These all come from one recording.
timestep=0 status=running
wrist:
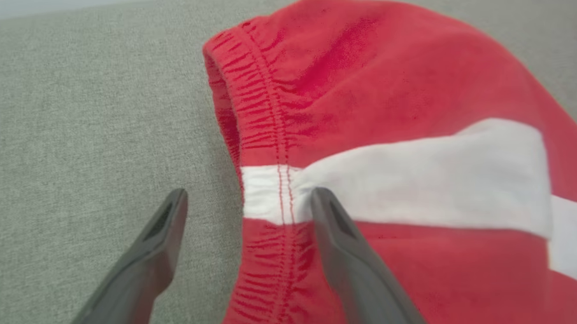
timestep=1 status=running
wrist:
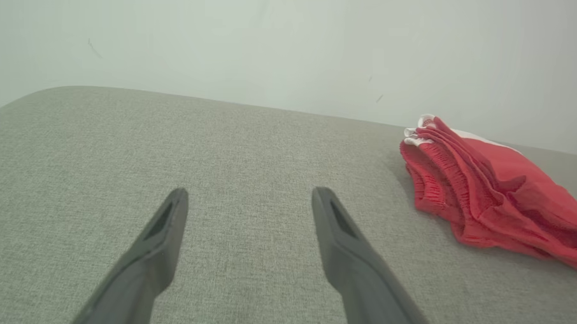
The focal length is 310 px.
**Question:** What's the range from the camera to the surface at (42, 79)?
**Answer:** 60.2 cm

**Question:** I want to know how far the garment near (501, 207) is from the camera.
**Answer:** 25.6 cm

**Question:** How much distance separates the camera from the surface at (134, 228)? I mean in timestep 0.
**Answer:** 14.1 cm

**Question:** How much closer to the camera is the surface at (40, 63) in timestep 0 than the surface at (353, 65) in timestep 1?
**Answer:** 47.0 cm

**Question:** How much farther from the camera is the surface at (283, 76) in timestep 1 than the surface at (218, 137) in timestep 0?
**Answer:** 48.4 cm

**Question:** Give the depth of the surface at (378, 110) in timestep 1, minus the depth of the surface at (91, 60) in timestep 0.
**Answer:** 51.2 cm

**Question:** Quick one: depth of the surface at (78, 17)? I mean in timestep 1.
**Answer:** 56.4 cm

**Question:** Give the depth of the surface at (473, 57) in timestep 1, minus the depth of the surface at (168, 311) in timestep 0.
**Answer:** 55.7 cm

